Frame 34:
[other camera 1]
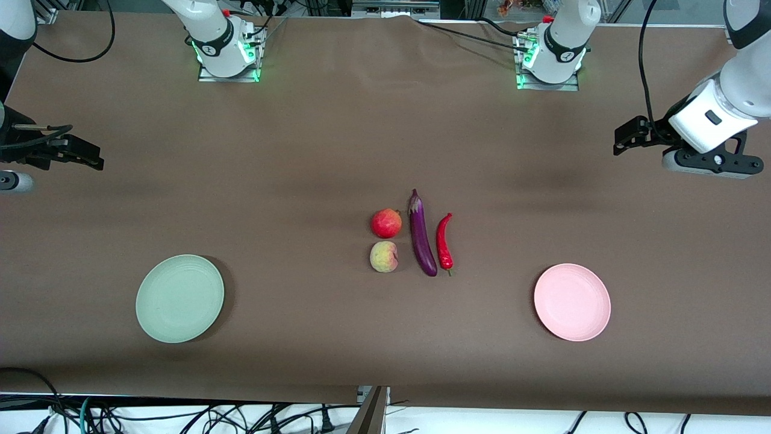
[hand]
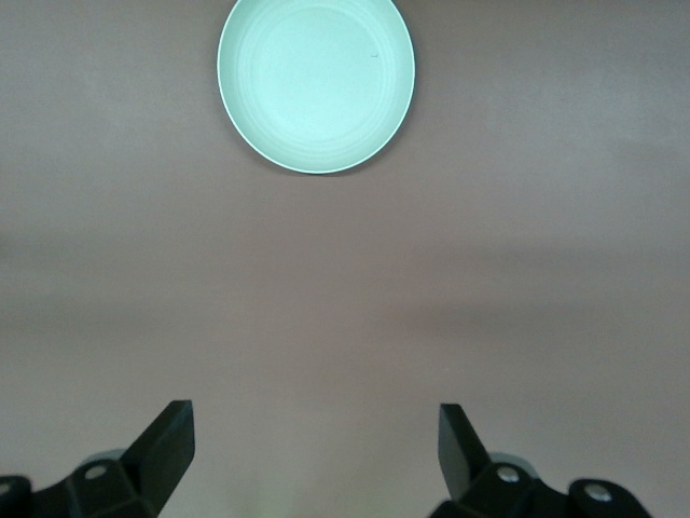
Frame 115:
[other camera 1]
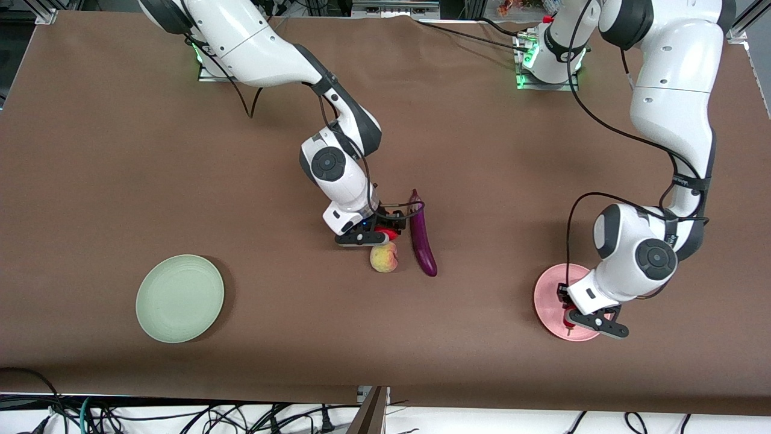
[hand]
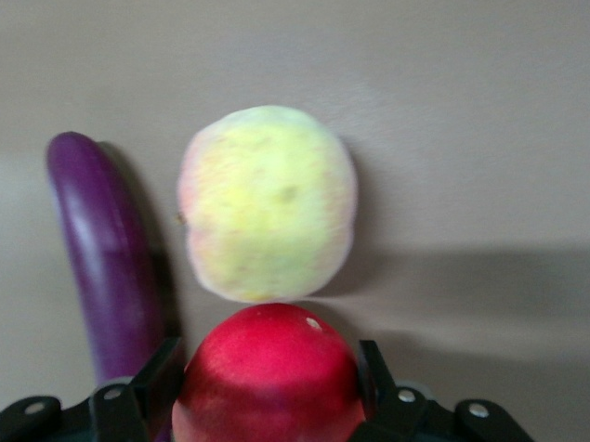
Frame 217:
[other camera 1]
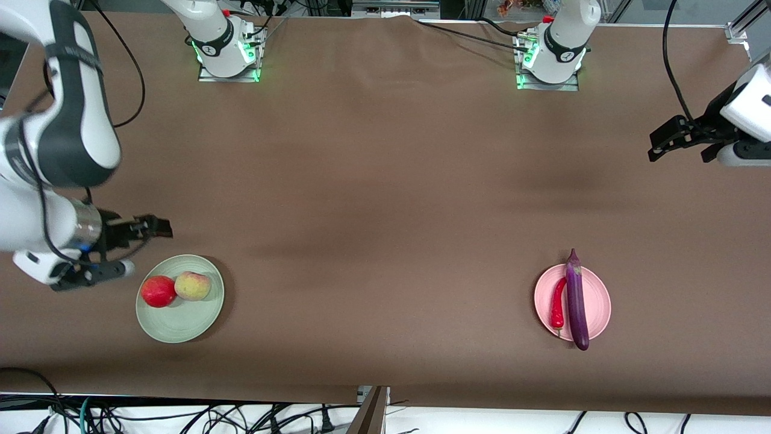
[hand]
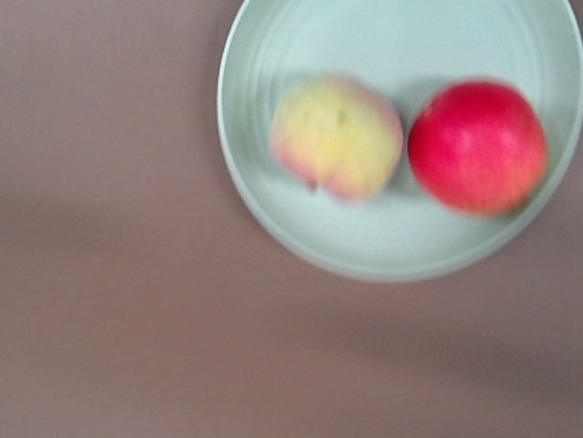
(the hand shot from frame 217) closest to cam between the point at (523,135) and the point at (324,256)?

The point at (523,135).

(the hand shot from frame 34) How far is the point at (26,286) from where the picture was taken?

55.3 cm.

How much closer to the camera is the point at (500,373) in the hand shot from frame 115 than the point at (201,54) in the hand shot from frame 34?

32.9 cm.

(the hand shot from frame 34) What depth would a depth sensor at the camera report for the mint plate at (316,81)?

49.8 cm.

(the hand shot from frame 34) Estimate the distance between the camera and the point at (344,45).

48.9 cm.

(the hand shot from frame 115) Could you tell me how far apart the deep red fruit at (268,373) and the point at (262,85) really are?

14.2 cm.

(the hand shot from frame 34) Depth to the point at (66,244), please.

54.1 cm.

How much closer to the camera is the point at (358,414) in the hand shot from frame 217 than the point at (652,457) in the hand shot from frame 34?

18.3 cm.

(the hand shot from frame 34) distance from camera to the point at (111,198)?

52.8 cm.

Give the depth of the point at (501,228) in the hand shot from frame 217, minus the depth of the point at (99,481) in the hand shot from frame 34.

29.3 cm.

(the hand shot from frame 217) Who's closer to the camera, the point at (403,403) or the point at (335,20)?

The point at (335,20).

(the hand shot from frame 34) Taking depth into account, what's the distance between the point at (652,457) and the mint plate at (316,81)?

73.0 cm.

